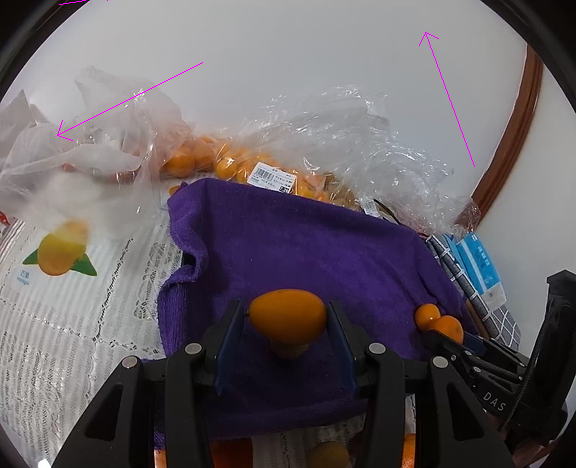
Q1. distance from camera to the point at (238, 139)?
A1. 0.286 metres.

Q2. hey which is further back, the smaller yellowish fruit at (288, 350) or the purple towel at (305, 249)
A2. The purple towel.

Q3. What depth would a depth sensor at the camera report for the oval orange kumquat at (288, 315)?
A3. 0.106 metres.

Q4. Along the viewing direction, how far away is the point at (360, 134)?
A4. 0.334 metres.

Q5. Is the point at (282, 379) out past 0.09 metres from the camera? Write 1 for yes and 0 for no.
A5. 1

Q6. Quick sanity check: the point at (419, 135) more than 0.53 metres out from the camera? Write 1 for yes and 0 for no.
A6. 0

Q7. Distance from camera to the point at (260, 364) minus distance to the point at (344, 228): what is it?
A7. -0.144 metres.

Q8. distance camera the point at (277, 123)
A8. 0.309 metres.

